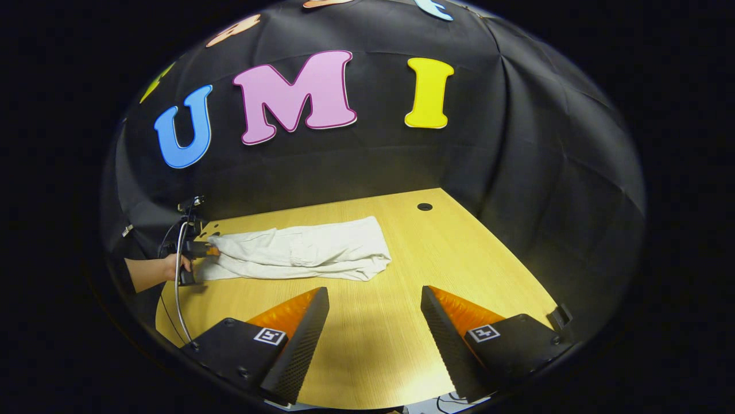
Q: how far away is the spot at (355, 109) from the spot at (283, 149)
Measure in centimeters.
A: 27.3 cm
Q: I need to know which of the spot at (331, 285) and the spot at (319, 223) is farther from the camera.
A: The spot at (319, 223)
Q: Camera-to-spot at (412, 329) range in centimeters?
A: 27.2 cm
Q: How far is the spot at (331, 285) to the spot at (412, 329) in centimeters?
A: 21.5 cm
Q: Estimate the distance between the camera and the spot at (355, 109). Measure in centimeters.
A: 48.8 cm
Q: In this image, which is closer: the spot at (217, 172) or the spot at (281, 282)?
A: The spot at (281, 282)
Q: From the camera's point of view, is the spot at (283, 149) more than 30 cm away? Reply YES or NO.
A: YES
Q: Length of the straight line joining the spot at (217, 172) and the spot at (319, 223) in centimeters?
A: 46.9 cm
